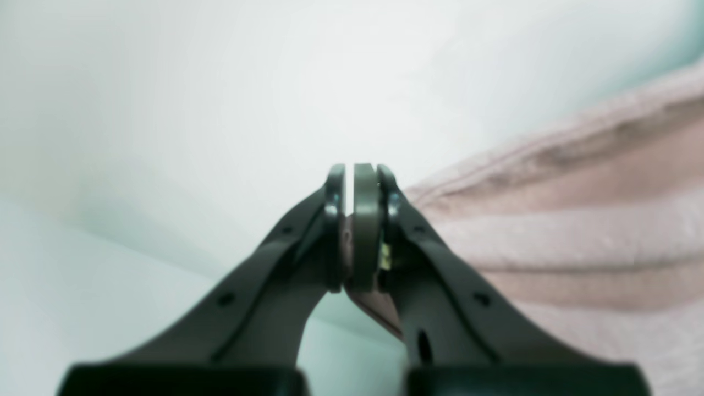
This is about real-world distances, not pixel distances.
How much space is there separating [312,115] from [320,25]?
0.381 feet

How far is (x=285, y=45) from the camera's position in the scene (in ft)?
1.29

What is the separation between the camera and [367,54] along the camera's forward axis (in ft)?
1.36

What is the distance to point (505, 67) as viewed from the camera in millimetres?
464

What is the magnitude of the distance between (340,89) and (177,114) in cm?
22.2

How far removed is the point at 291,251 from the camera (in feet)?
0.26

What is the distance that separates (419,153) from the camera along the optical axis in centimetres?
46.4

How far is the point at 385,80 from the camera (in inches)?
16.81

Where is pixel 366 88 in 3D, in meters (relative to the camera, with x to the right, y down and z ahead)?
(0.012, -0.161, 0.426)

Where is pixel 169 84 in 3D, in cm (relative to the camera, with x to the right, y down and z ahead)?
(-24.3, -15.0, 38.4)

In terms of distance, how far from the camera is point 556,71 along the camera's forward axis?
18.71 inches

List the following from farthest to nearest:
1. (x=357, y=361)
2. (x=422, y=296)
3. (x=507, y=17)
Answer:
(x=357, y=361)
(x=507, y=17)
(x=422, y=296)

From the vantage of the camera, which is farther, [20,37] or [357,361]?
[357,361]

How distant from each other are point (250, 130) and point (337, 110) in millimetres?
125

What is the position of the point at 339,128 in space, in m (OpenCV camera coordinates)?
(-0.027, -0.105, 0.433)

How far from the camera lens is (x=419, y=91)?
0.44 metres

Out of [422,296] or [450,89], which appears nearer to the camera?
[422,296]

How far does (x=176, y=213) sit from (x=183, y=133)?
0.381 feet

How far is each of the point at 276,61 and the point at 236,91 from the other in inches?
2.66

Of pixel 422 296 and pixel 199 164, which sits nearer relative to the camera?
pixel 422 296

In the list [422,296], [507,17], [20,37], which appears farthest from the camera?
[507,17]

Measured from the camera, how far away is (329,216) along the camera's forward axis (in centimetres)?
9.3

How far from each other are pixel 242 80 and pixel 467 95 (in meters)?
0.33
